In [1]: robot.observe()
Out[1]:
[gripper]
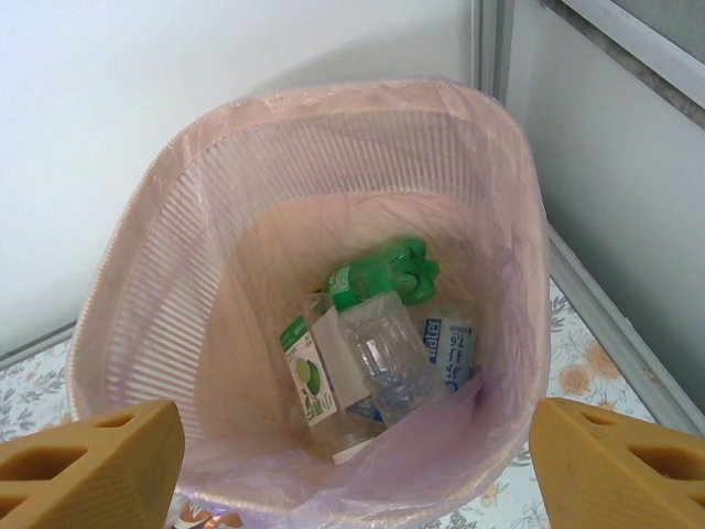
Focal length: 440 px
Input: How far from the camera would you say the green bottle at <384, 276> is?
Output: Somewhere near 15.7 in.
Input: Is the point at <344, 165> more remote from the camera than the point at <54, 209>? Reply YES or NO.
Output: NO
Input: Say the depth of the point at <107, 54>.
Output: 15.9 in from the camera.
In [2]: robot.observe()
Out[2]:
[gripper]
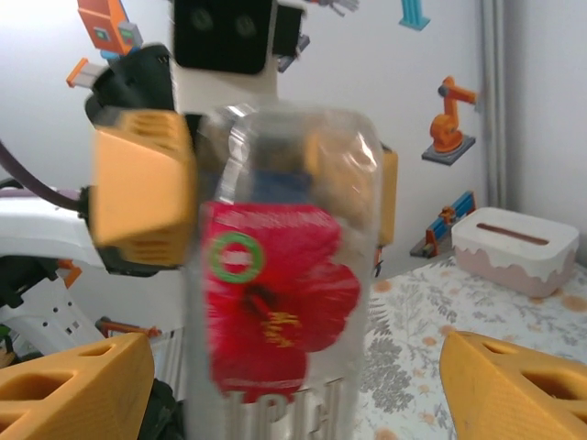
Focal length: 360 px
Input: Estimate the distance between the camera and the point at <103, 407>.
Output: I'd estimate 2.8 in.
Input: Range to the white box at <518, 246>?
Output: Approximately 25.0 in.
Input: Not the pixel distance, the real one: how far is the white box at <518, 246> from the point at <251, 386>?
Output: I get 26.7 in.
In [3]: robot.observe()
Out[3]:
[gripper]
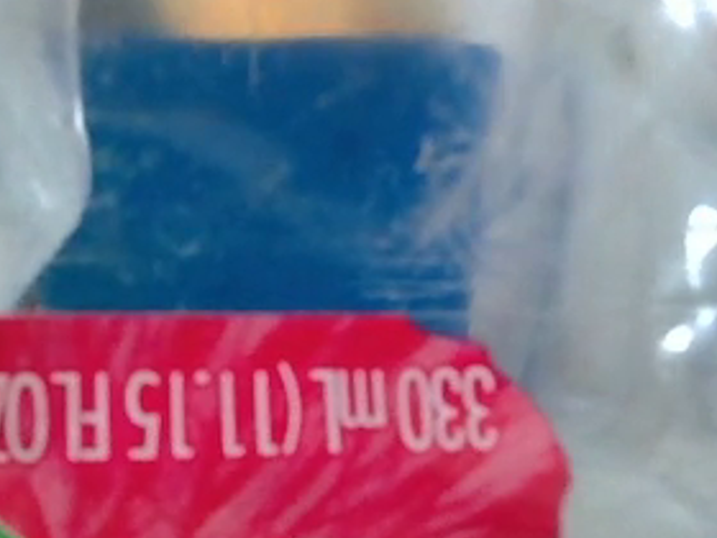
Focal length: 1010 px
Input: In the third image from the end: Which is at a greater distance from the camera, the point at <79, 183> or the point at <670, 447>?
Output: The point at <79, 183> is deeper.
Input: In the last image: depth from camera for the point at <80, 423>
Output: About 2.0 in from the camera.
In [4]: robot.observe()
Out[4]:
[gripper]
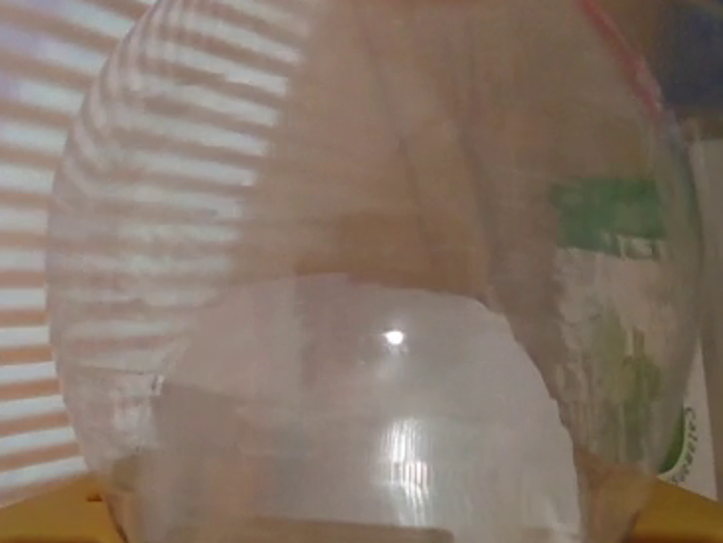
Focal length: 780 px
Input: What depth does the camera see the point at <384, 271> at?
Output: Around 2.4 in.
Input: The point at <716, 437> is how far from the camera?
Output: It's about 7.2 in away.
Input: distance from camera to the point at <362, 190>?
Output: 2.4 in from the camera.
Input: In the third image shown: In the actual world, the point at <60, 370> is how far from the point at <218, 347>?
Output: Best guess: 0.3 in.
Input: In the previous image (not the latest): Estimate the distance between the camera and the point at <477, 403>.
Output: Roughly 2.1 in.
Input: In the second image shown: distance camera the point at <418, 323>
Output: The camera is 25.8 in from the point at <418, 323>.
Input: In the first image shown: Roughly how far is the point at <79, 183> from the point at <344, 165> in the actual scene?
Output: Approximately 13.7 in.
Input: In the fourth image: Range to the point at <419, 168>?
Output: The point at <419, 168> sits about 2.4 in away.
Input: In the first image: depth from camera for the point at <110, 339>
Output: It's about 9.9 in away.
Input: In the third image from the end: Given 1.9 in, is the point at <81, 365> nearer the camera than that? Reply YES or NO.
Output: NO
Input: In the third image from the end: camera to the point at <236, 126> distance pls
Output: About 3.6 in.
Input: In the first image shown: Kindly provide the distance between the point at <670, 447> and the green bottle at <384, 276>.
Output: Just about 13.0 in.
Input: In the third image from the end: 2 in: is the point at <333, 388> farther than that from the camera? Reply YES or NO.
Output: YES
